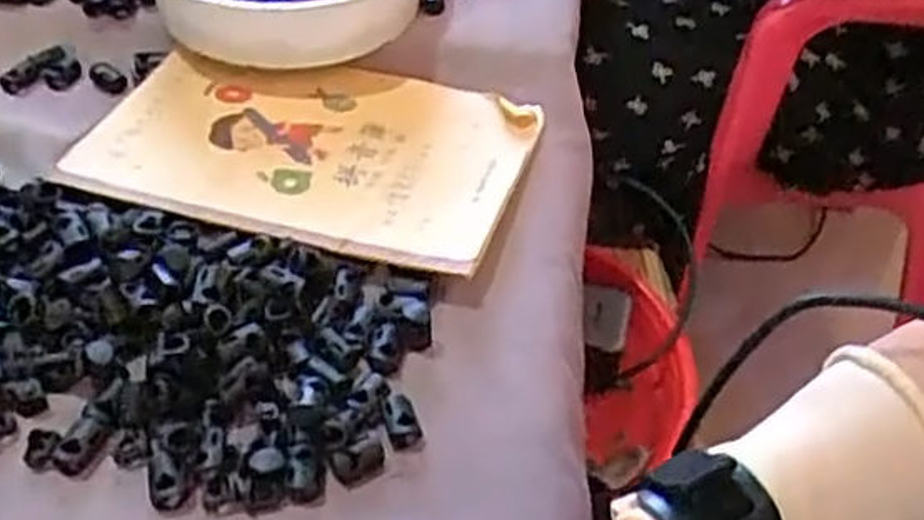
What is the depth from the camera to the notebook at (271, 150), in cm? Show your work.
Edges: (105, 114), (510, 197)
Actual span across the line of sight ~ 21.0 cm
Span in pixels = sqrt((510 - 105)**2 + (197 - 114)**2) = 413 px
Focal length ~ 1020 px
Distance from the camera = focal length * actual span / span in pixels = 1020 * 21.0 / 413 = 51.9 cm
